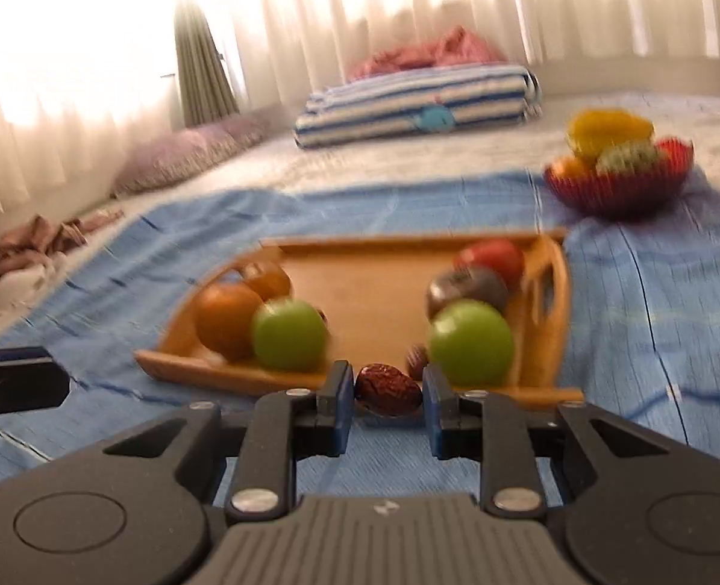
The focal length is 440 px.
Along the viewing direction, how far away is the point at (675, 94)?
About 1.15m.

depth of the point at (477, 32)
About 1.44m.

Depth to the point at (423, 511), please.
About 0.05m.

